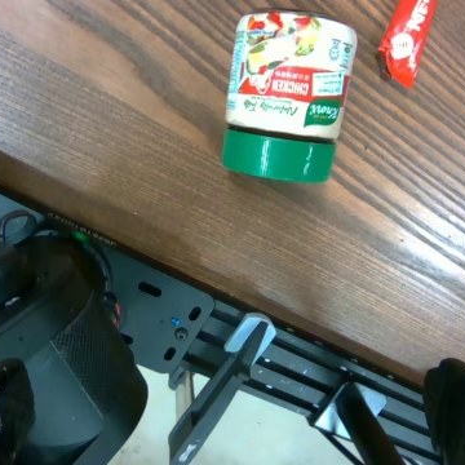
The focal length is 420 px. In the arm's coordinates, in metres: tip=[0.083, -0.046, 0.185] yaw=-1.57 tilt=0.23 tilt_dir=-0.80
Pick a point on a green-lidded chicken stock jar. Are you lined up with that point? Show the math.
Green-lidded chicken stock jar: pixel (295, 47)
Where the gripper would land: (186, 195)
Gap right in the picture ≈ 0.052 m
Gap up in the picture ≈ 0.087 m
Picture right, in the arm's axes = (cos(yaw), sin(yaw)) = (cos(-1.57), sin(-1.57)) = (0.001, -1.000)
Picture up, in the arm's axes = (-sin(yaw), cos(yaw)) = (1.000, 0.001)
Move = gap right * picture right + gap up * picture up = 0.052 * (0.001, -1.000) + 0.087 * (1.000, 0.001) = (0.087, -0.052) m
Target = tip + move = (0.083, -0.046) + (0.087, -0.052) = (0.170, -0.098) m
Length of the move = sqrt(0.087^2 + (-0.052)^2) = 0.101 m
Lined up (within 0.02 m)? 0.101 >= 0.02, so no
